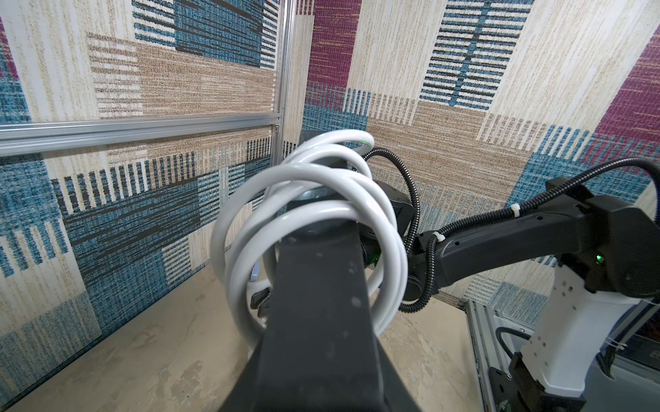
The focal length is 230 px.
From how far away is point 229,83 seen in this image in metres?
0.568

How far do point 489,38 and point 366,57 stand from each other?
274mm

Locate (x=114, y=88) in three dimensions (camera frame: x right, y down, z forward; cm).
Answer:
(-32.7, -16.7, 36.8)

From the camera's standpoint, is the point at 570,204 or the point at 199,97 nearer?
the point at 570,204

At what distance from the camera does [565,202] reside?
29.3 cm

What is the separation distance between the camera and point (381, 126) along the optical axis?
658mm

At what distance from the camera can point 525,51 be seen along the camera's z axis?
0.489 metres

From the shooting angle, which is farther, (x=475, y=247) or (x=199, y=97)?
(x=199, y=97)

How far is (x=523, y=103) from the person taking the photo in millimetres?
516

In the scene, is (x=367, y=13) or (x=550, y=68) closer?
(x=550, y=68)

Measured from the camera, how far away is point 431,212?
2.212 ft

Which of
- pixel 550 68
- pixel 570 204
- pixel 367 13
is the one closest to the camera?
pixel 570 204

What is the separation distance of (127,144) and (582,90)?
35.29 inches

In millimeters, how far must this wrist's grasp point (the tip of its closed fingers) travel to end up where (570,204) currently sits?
369

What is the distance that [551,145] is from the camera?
1.709 feet

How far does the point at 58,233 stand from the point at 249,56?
0.515m

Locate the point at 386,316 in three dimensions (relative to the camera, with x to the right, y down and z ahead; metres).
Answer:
(0.029, 0.047, 0.099)

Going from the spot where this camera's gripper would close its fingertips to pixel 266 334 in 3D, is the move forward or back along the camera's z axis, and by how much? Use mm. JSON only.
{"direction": "back", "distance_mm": 27}

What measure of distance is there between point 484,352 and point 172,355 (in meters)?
0.686

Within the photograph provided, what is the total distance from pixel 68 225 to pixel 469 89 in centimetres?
82.5

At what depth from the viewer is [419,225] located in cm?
70.2

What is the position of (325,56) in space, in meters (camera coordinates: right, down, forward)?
(0.017, -0.388, 0.665)

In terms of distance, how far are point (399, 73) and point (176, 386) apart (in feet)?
2.582

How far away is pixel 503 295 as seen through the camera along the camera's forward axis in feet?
2.166

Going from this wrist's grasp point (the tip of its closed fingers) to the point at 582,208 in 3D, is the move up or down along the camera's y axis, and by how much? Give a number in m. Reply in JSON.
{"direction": "up", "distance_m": 0.041}

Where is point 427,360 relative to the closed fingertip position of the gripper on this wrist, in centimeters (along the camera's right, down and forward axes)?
(24.3, 28.9, 42.5)

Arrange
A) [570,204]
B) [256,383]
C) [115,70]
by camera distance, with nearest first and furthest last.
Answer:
1. [256,383]
2. [570,204]
3. [115,70]
